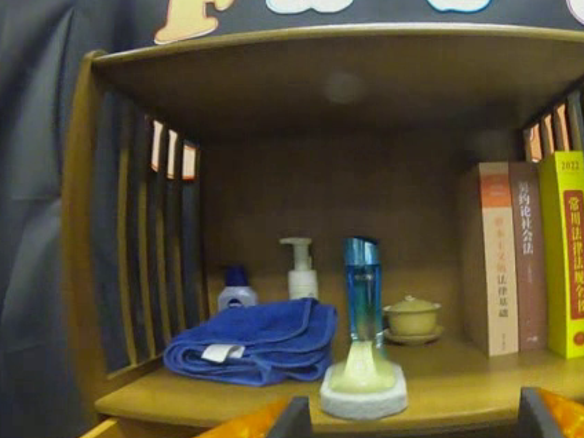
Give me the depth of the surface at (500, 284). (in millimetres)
528 millimetres

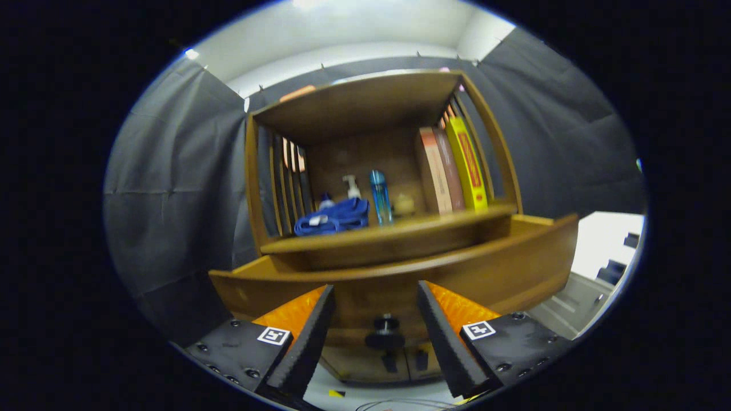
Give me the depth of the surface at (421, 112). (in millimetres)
567 millimetres

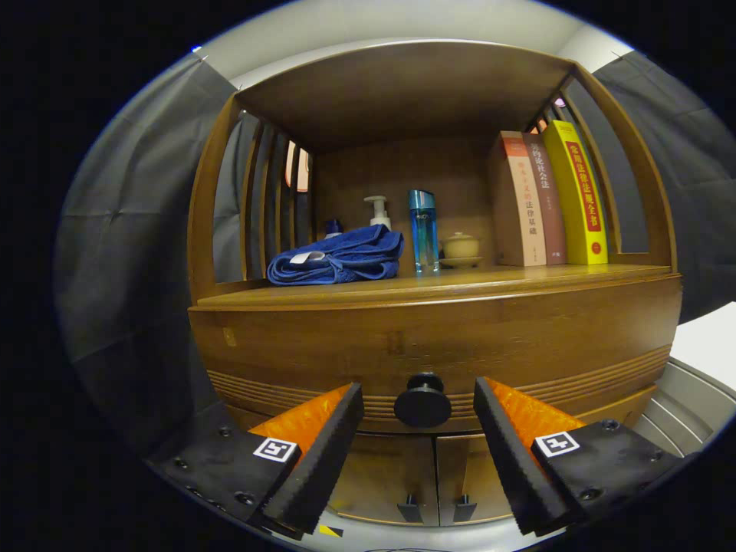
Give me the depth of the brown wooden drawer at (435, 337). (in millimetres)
190 millimetres

